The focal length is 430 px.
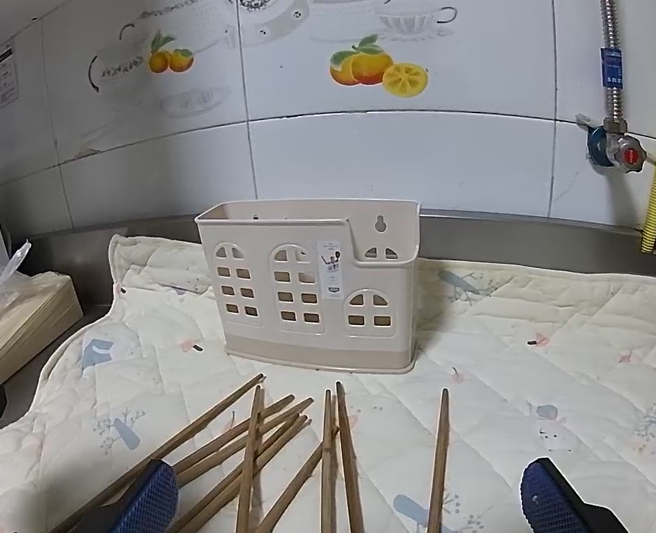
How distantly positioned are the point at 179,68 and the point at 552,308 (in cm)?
50.2

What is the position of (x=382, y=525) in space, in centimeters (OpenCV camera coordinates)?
(3.3, 15.7, 22.4)

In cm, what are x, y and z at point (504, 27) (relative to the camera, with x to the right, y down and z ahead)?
(16.9, -24.9, 35.3)

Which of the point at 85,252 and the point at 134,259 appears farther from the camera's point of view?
the point at 85,252

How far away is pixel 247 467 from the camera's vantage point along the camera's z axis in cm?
26.7

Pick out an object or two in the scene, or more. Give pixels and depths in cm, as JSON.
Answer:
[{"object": "beige plastic utensil holder", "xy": [308, 288], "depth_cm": 35.5}, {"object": "quilted cream mat", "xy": [587, 413], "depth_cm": 28.8}]

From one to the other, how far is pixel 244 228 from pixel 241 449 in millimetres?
178

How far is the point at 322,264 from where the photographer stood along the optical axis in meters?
0.341

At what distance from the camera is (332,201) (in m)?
0.386

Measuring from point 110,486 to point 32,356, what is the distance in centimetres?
31.4

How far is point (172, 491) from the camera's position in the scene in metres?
0.097

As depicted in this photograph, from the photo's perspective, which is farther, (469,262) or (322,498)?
(469,262)

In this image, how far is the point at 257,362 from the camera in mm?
403

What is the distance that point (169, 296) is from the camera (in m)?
0.513

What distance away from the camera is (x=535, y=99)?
37.3 cm

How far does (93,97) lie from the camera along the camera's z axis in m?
0.489

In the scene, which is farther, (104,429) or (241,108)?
(241,108)

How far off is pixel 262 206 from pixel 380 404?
0.216 metres
